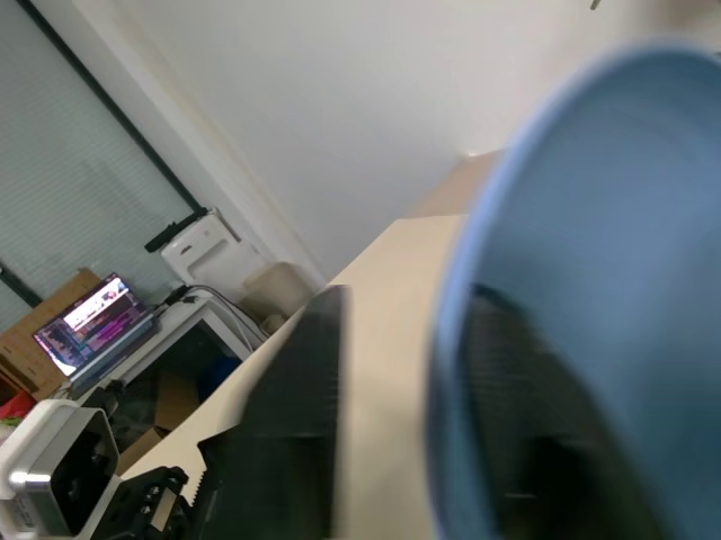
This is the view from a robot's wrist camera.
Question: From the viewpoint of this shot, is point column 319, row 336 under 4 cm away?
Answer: No

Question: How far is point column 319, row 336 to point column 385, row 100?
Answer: About 88.0 cm

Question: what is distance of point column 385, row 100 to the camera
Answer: About 88.1 cm

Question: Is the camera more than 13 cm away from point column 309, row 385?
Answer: No

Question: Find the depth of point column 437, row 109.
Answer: About 81.7 cm

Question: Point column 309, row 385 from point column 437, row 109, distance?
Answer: About 82.8 cm

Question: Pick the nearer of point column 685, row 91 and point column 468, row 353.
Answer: Point column 468, row 353

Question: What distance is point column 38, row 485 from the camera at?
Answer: About 17.4 cm

